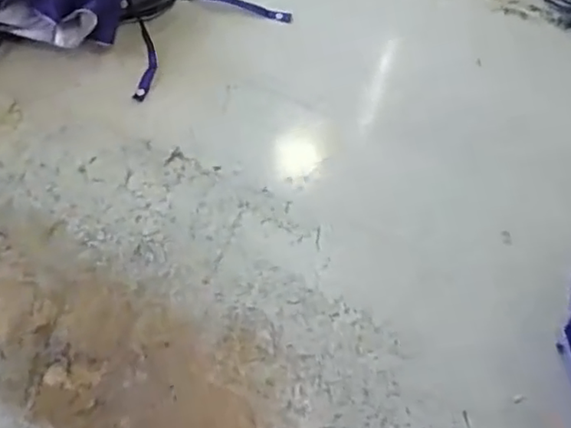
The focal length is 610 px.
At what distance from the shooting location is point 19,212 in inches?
26.60

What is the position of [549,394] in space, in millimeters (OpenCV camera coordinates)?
(269, 185, 703)

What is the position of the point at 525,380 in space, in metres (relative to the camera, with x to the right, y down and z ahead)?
(0.248, 0.172, 0.708)

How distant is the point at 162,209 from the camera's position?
0.710 m

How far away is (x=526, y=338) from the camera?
724 millimetres

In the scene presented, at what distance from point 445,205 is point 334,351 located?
243mm

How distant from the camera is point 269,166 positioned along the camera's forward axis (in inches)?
29.97

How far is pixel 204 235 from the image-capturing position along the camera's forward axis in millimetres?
708

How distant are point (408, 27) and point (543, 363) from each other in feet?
1.599

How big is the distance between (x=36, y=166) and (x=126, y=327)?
8.96 inches

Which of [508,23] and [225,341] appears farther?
[508,23]

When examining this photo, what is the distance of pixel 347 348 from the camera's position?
0.685 m

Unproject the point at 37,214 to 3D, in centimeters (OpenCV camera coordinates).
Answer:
(-29.0, 0.0, 68.0)

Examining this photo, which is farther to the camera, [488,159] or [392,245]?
[488,159]

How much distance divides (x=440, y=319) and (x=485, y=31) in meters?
0.448

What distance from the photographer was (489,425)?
681 millimetres

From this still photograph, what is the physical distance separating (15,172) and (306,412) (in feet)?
1.394

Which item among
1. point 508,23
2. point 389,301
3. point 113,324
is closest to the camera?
point 113,324

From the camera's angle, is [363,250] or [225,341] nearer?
[225,341]

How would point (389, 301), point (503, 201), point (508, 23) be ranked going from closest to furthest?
point (389, 301) < point (503, 201) < point (508, 23)

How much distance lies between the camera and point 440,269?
0.740 metres

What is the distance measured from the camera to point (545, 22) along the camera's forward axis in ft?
3.117

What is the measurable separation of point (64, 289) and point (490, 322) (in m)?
0.471
